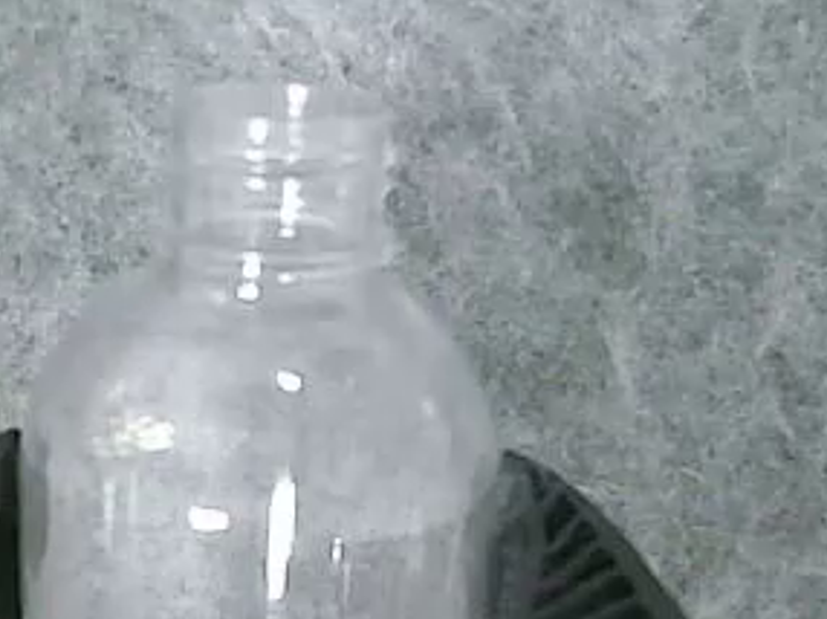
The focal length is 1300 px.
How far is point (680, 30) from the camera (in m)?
0.181
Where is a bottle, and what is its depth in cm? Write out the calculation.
Position in the image: (264, 449)
Edges: (23, 524), (480, 531)
Size in the image = √((480 − 23)² + (531 − 524)²) = 457 px
Actual size ≈ 4.7 cm
Distance from the camera = focal length × actual size ÷ size in the image = 1300 × 4.7 ÷ 457 = 13.4 cm
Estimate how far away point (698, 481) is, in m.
0.174
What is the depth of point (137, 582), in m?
0.131
